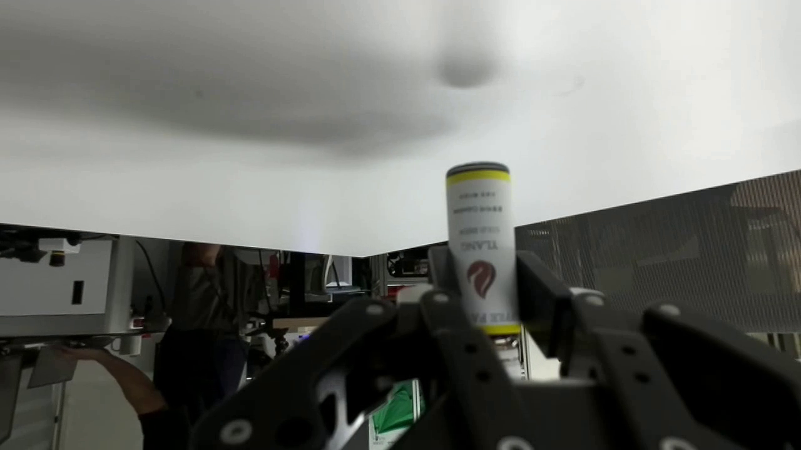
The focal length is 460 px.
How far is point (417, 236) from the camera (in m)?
0.421
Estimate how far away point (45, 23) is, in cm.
11.9
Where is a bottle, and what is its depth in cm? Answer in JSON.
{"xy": [482, 250], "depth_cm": 15.7}
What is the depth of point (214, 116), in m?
0.173
